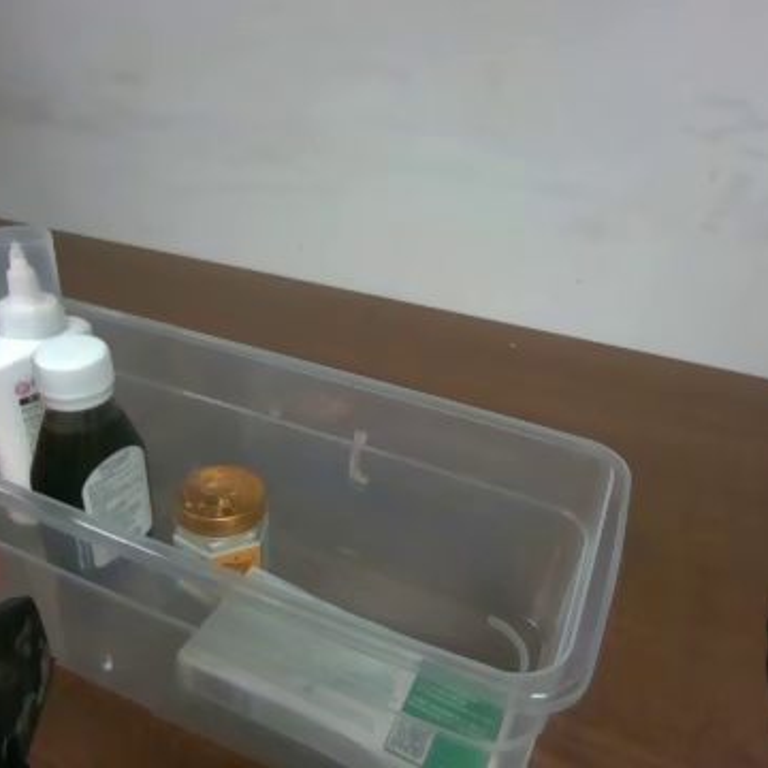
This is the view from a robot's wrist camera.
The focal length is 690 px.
Query: How far does the hand have to reach forward to get level with the gold lid? Reply in plain English.
Result: Counting only the direction the gripper points, the gold lid is ahead of the jaw tips by 182 mm.
Query: distance camera the white cap located at x=73, y=363
Reply in plain English.
Result: Looking through the camera, the white cap located at x=73, y=363 is about 280 mm away.
Query: Tell me the distance from the viewpoint to the white bottle. Reply in plain English.
Result: Seen from the camera, the white bottle lies at a depth of 313 mm.
Query: how much to nudge the hand left or right for the container located at x=446, y=519
Reply in plain English.
Result: In the left-right direction, the container located at x=446, y=519 is displaced from the claw by 28 mm to the right.
Query: How far must the arm move sideways so the gripper is aligned with the white bottle? Reply in plain English.
Result: With respect to the gripper tips, the lateral displacement of the white bottle is 161 mm to the left.
